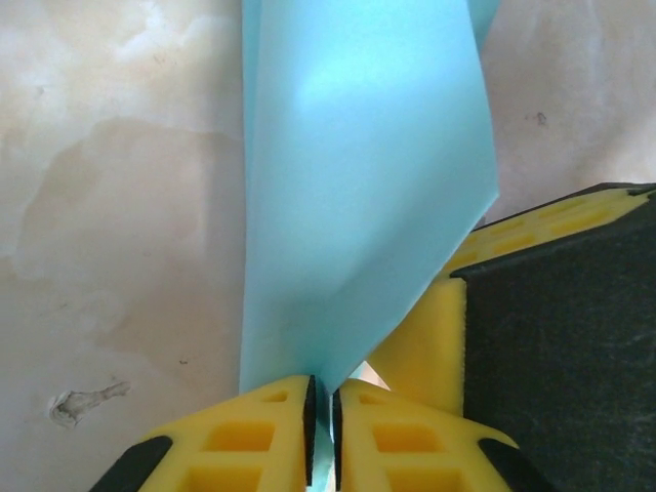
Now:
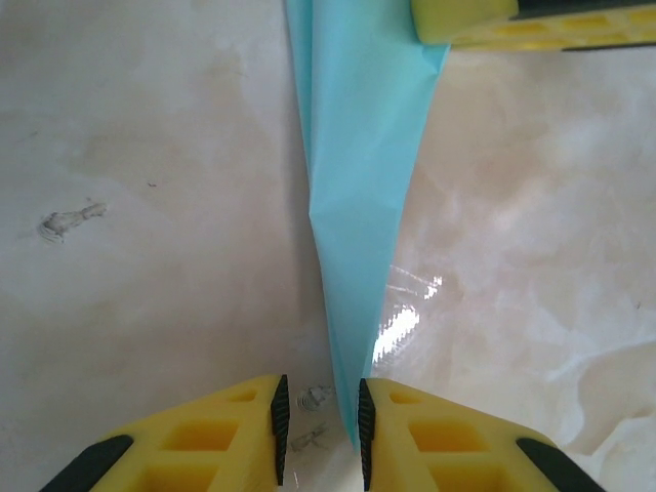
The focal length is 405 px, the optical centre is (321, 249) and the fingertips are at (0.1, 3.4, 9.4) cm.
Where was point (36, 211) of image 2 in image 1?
[52, 393]
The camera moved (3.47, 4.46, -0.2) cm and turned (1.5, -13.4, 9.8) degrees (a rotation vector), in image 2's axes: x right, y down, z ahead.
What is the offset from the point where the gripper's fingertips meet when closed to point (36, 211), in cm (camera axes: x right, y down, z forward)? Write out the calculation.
Match in image 1: (52, 393)
Lens distortion: small
With the camera's turn undone = (52, 393) rotated by (-1.5, 13.4, -9.8) degrees = (195, 421)
Shift in y = 421 - 211 = 210 px
Pixels from centre = 421 - 249 = 172 px
Depth = (focal length · move down - pixels from centre · move ahead) / shift = (405 · 4.46 - 172 · (-0.2)) / 210 = (1806.3 - (-34.4)) / 210 = 1840.7 / 210 = 8.8 cm
Right of the camera = (x - centre x) · depth / focal length = (36 - 321) · 8.8 / 405 = -6.2 cm
Down from the camera = (y - centre y) · depth / focal length = (211 - 249) · 8.8 / 405 = -0.8 cm
Offset = (right, down, depth) - fingertips = (-6.2, -0.8, 8.8) - (0.1, 3.4, 9.4) = (-6.3, -4.2, -0.6) cm
Between the fingers? no
